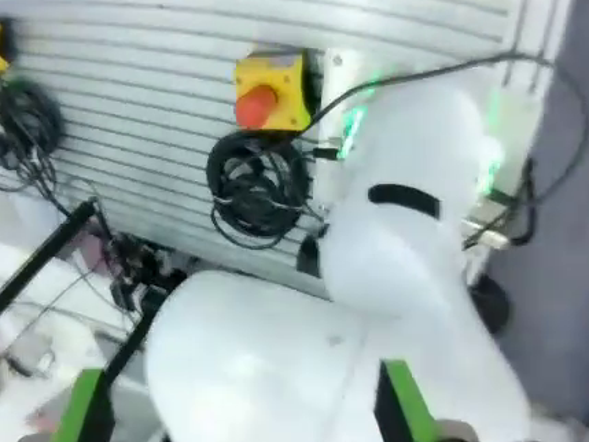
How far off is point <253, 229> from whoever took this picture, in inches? 28.0
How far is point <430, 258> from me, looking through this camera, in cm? 34.3
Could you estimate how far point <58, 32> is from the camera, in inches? 25.2
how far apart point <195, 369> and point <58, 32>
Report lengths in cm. 59.5
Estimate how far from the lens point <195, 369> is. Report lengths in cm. 26.6
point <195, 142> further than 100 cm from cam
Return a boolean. False
